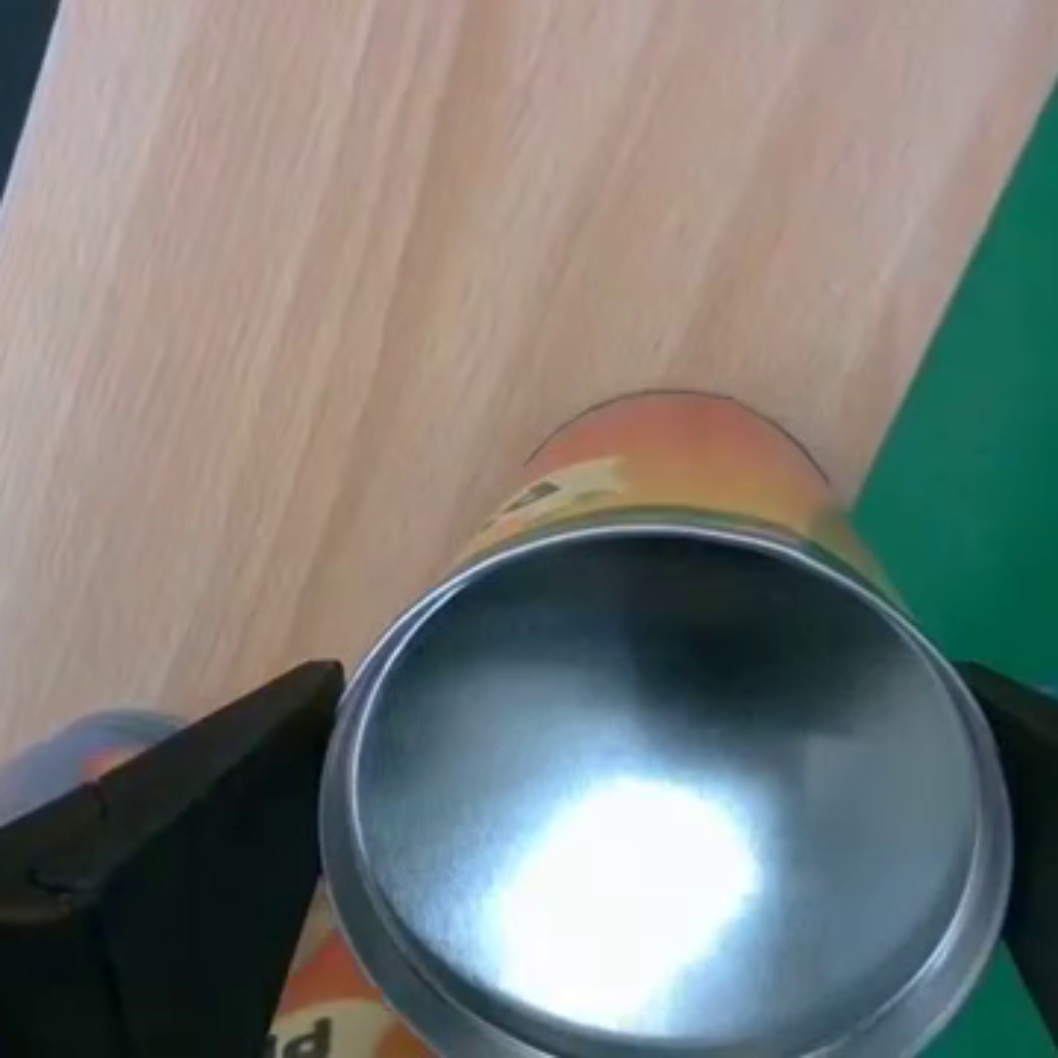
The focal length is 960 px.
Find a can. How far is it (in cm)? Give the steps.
Pixel: (668, 809)
Endpoints: (339, 722), (983, 722)
Size in the image = 983 − 339 = 644 px
Physical size ≈ 6.2 cm
Depth = focal length × physical size ÷ size in the image = 960 × 6.2 ÷ 644 = 9.2 cm
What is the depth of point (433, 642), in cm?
9.5
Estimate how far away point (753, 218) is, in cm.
18.3
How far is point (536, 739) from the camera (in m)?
0.097
